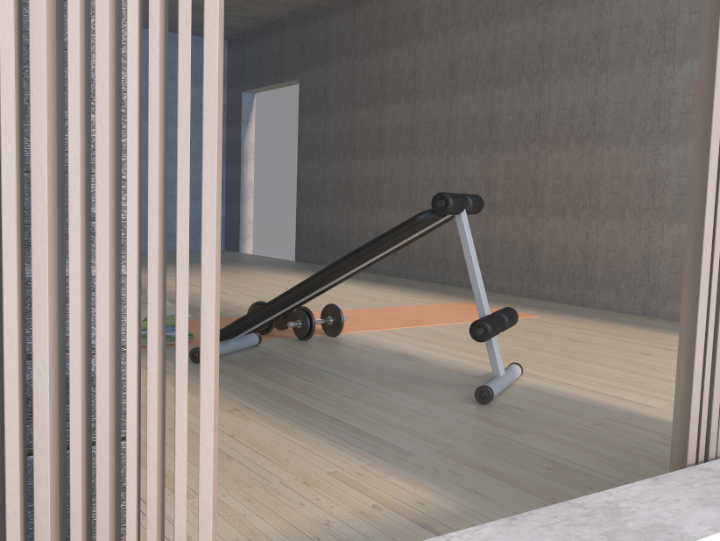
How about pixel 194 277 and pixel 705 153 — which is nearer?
pixel 705 153

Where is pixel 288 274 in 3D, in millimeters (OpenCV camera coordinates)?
(-680, 34, 7367)

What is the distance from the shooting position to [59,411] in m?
0.79

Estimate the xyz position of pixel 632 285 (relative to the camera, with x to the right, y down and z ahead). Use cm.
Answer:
(182, 10, 528)

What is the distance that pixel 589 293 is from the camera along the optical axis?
5569 millimetres

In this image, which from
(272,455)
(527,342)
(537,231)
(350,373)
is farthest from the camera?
(537,231)

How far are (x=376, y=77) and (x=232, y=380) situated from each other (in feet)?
16.9

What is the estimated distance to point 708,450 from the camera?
4.81 feet

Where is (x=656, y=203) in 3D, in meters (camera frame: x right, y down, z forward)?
(1.92, -0.43, 5.12)

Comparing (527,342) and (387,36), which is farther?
(387,36)

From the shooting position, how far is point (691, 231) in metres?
1.43

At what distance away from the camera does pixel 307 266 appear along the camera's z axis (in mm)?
8200

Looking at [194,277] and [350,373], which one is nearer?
[350,373]

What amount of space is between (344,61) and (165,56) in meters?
7.40

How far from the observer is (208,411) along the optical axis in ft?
2.83

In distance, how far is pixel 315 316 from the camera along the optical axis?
4.70 meters

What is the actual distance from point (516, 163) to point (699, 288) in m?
4.82

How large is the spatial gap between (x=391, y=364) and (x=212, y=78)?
2673mm

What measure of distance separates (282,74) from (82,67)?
28.1 feet

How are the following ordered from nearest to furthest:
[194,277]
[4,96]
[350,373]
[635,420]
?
[4,96] → [635,420] → [350,373] → [194,277]

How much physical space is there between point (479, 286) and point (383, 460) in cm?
103

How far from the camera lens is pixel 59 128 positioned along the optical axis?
773mm

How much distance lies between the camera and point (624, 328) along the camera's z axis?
4675 millimetres
